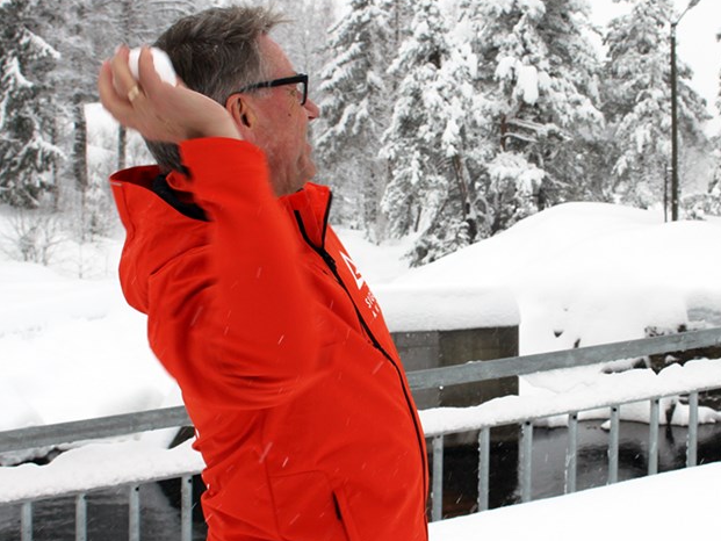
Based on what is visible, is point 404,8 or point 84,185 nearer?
point 84,185

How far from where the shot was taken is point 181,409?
2939 millimetres

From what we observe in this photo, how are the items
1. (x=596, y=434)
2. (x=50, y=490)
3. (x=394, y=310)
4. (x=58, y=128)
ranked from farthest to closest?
(x=58, y=128) > (x=596, y=434) > (x=394, y=310) > (x=50, y=490)

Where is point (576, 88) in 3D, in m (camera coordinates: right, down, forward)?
(6.98, -5.90, 29.95)

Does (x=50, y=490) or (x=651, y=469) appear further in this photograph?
(x=651, y=469)

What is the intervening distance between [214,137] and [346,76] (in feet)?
115

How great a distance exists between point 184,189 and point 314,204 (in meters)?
0.31

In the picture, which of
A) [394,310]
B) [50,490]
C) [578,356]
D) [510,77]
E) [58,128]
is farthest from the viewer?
[58,128]

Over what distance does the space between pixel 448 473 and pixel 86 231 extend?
978 inches

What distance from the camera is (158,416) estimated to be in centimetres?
299

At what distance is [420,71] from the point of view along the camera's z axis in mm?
29178

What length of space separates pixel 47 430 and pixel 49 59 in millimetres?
32328

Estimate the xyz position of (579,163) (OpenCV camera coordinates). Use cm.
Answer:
(744, -366, 3141)

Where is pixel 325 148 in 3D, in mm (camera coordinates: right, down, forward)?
(-1273, -4660, 36378)

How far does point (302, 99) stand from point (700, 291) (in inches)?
345

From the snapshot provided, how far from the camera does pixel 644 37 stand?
120ft

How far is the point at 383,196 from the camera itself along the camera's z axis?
38.0 meters

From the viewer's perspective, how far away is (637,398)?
13.4 feet

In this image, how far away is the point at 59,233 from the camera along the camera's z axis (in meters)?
30.3

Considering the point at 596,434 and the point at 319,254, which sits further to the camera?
the point at 596,434

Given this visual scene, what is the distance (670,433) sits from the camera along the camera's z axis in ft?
31.1

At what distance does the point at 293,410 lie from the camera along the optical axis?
4.79 ft

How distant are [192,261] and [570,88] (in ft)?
96.3
